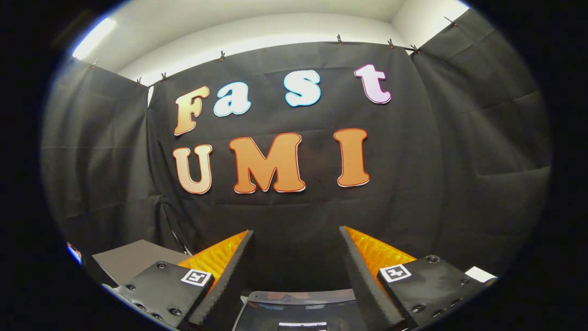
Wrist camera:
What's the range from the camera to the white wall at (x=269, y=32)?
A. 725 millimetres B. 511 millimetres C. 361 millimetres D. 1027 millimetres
D
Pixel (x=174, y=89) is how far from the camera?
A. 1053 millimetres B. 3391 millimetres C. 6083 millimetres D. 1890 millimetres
A
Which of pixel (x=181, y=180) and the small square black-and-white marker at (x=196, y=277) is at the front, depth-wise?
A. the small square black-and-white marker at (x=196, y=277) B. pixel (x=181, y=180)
A
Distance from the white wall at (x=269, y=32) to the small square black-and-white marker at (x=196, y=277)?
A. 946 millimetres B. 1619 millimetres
B
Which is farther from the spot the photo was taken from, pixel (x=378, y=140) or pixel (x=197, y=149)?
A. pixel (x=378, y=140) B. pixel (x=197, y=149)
B
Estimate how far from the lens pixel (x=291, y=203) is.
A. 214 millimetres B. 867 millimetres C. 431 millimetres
B
